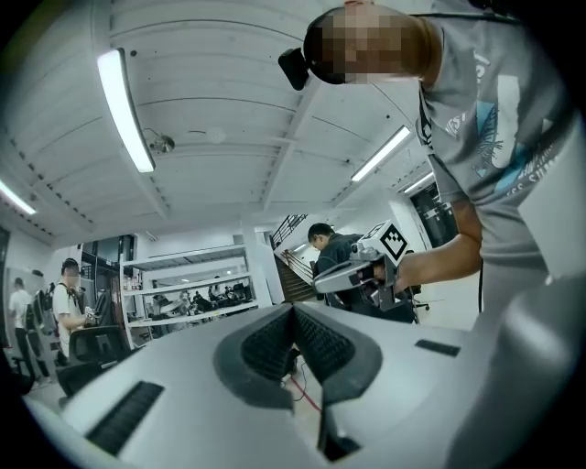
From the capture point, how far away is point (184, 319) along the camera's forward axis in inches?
52.03

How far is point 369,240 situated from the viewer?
0.265 metres

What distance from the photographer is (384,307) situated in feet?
0.718

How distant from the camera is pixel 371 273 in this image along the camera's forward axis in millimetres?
236

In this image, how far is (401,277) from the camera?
0.778 ft
